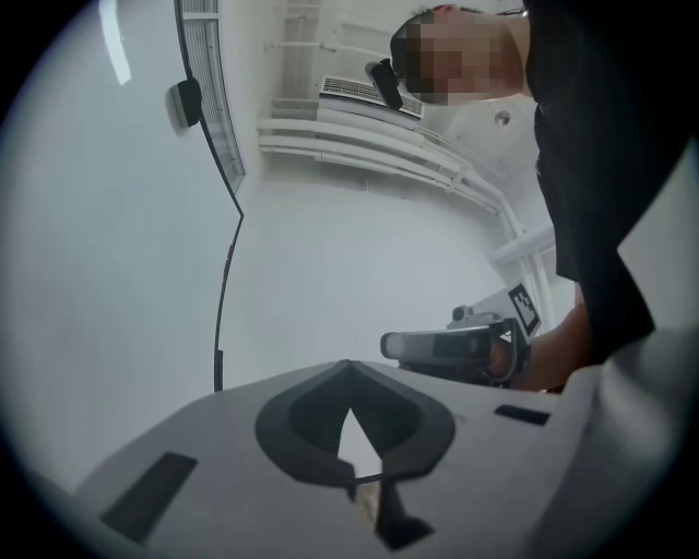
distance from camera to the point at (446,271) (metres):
1.513
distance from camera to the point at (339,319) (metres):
1.133
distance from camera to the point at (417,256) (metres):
1.489
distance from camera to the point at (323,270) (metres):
1.234
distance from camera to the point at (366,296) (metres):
1.234
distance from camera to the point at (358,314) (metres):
1.173
